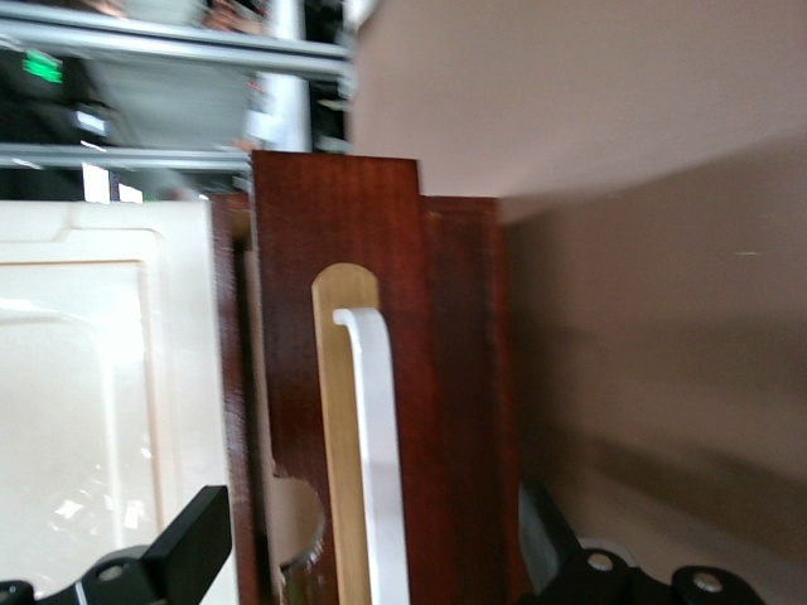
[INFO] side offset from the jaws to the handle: left by 3mm
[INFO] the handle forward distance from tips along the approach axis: 26mm
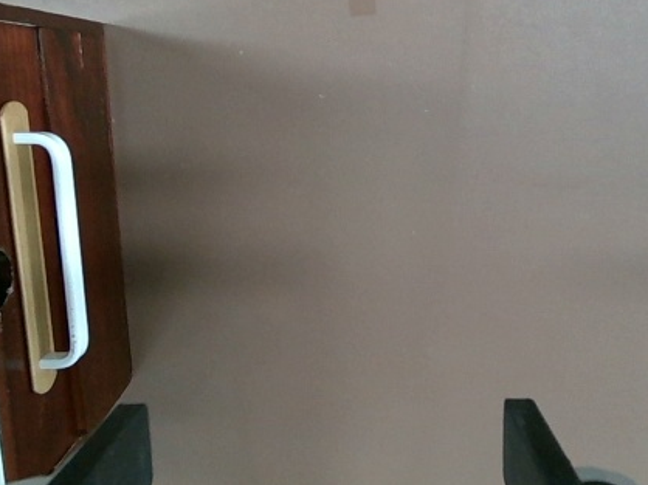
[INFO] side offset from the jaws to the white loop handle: left by 200mm
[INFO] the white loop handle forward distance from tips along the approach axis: 248mm
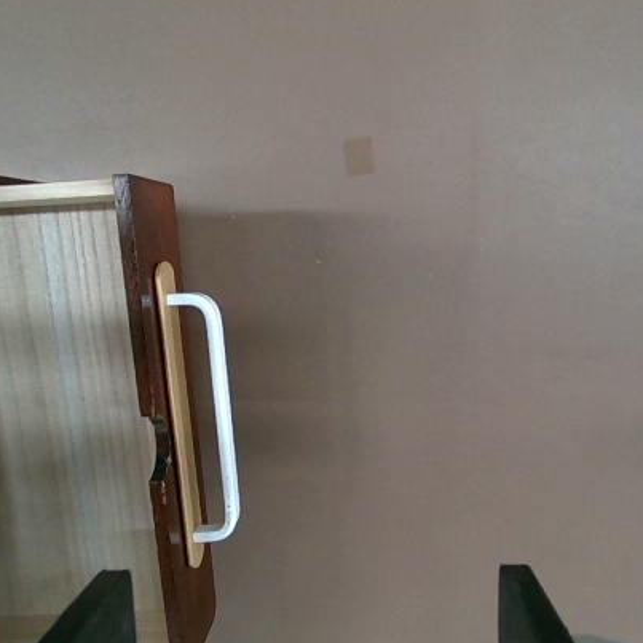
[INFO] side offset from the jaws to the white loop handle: left by 87mm
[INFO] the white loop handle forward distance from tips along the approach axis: 242mm
